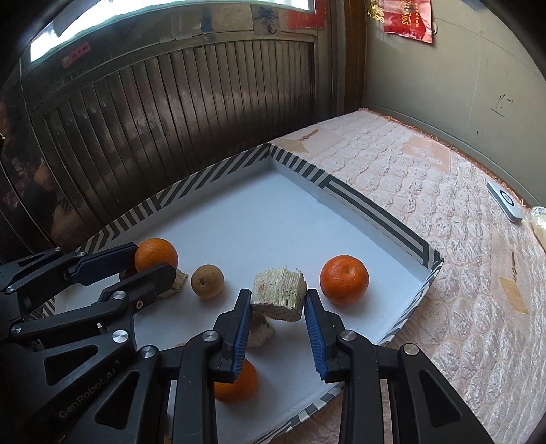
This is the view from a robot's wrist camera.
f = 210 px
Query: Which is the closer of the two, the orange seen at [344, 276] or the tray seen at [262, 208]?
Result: The orange.
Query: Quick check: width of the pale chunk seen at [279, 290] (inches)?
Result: About 1.1 in.
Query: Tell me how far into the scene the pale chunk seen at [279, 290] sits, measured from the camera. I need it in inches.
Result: About 4.2 in.
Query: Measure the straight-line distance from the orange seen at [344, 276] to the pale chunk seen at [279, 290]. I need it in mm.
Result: About 46 mm.
